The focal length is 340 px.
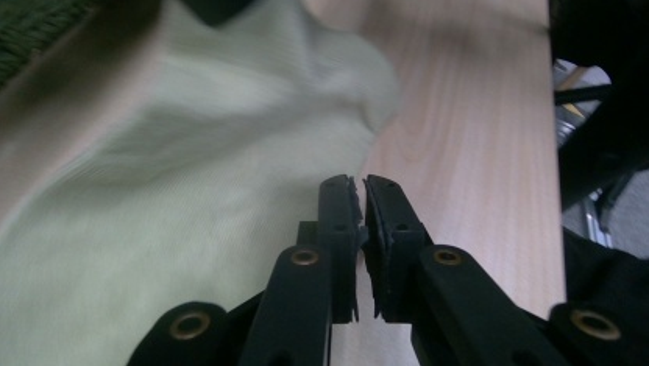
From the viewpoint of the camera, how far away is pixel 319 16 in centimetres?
15.2

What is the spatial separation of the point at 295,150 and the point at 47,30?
87mm

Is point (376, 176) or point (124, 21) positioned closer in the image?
point (376, 176)

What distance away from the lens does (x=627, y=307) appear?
6.89 inches

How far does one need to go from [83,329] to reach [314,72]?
0.348ft

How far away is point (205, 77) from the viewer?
10.8 cm

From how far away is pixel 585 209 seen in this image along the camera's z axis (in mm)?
1045

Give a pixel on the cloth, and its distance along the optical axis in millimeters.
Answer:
(187,151), 98 millimeters

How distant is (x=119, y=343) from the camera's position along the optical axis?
8.1cm

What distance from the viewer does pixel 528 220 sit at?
0.135 m

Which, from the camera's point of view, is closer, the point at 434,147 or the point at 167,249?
the point at 167,249

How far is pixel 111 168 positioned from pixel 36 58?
0.054 meters

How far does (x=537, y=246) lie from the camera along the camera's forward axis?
130 millimetres

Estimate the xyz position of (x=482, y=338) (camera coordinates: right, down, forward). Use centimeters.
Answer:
(2.2, 2.2, 4.6)

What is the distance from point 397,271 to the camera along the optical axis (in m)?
0.069

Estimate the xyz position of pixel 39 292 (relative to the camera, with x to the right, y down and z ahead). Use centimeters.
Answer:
(-6.2, 2.4, 7.4)

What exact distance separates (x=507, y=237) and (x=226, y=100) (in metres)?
0.113
